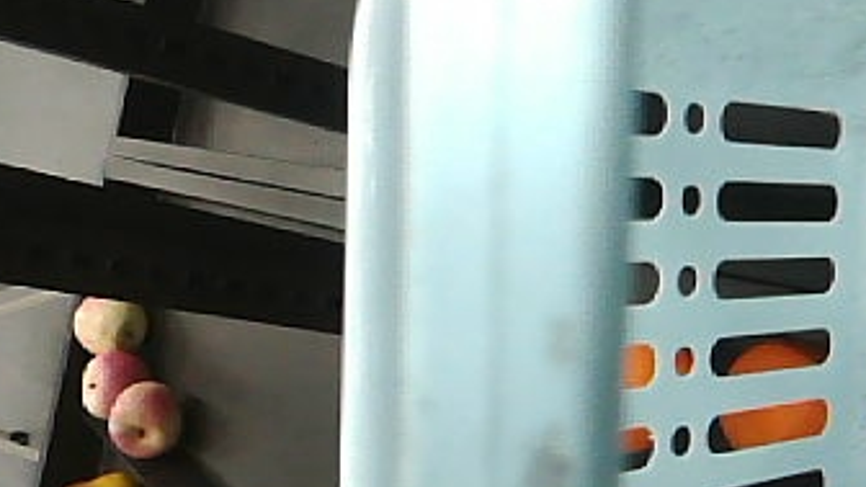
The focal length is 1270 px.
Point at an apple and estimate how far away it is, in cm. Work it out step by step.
Position in the image: (143, 423)
Endpoints: (145, 382), (145, 457)
Apparent size = 457 - 382 = 75 px
True size ≈ 8.1 cm
Depth = focal length * true size / apparent size = 1270 * 8.1 / 75 = 137.2 cm
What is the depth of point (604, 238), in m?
0.071
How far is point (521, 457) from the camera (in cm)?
7.1
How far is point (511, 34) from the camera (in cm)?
7.1
